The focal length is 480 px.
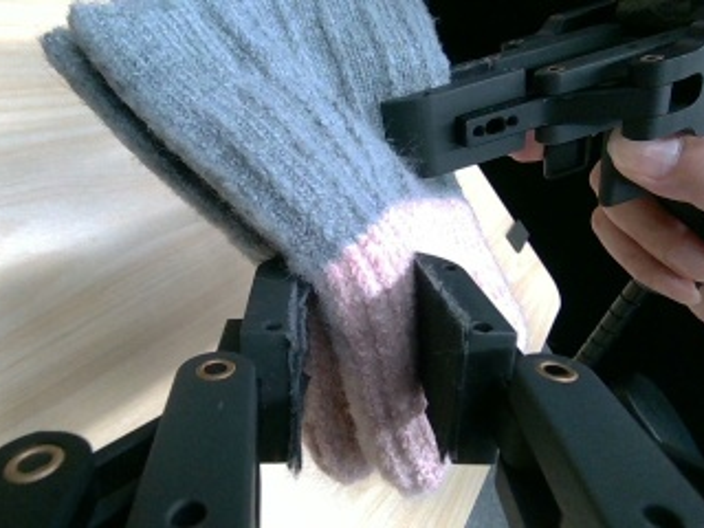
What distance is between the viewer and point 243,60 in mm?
90

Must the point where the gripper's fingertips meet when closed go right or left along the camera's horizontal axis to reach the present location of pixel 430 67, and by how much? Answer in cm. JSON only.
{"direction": "right", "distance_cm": 2.1}

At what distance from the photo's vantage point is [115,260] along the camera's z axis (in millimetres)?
204

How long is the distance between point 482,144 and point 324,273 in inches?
2.94

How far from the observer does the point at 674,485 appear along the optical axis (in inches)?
1.91

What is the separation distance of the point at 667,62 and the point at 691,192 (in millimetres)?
49

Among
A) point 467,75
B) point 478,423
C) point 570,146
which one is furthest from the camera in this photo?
point 570,146

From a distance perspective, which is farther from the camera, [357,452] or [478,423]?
[357,452]

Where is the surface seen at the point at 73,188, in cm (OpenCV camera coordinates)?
(-12.5, -3.4, 20.4)

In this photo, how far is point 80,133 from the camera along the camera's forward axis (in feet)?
0.712

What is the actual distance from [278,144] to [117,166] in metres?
0.171

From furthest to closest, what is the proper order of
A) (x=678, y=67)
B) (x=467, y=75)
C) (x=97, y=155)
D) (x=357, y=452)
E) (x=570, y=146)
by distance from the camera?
(x=97, y=155) > (x=570, y=146) > (x=467, y=75) > (x=678, y=67) > (x=357, y=452)

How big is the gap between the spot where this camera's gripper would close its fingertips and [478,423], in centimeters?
4.7

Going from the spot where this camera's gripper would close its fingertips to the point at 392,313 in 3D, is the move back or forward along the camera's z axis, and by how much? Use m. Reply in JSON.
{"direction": "back", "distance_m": 0.023}

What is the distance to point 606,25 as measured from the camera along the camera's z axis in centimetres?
16.1

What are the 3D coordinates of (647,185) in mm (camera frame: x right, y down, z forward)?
(89, -24, 151)

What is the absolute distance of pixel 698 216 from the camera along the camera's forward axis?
17.8 cm

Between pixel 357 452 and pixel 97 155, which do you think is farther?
pixel 97 155

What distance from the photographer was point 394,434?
9.0 centimetres

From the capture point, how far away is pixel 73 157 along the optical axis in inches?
8.26

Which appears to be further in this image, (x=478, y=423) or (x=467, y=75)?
(x=467, y=75)

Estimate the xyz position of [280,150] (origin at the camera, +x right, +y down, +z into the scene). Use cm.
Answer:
(-1.3, -2.1, 8.6)

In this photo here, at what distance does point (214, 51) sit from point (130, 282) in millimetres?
147

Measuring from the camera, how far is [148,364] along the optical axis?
0.196m

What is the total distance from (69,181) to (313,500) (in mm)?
184

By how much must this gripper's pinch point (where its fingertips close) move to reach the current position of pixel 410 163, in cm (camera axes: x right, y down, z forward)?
(1.6, -3.6, 2.4)

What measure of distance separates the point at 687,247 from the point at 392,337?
14.5cm
